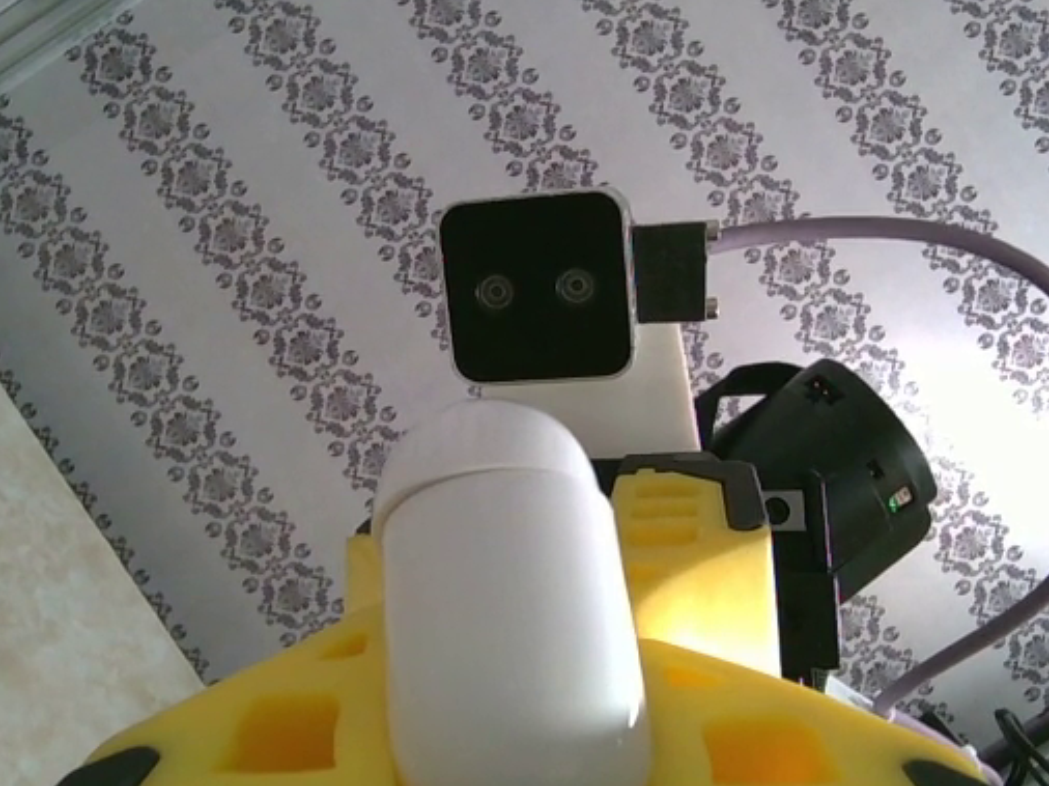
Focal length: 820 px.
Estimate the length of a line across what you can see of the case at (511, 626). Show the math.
Actual span: about 2.0 cm
Opposite edges: (385, 637), (631, 616)
Span in the image = sqrt((631 - 385)^2 + (637 - 616)^2) = 247 px
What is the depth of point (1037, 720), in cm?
72.5
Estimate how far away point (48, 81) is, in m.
0.713
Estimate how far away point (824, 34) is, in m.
0.707
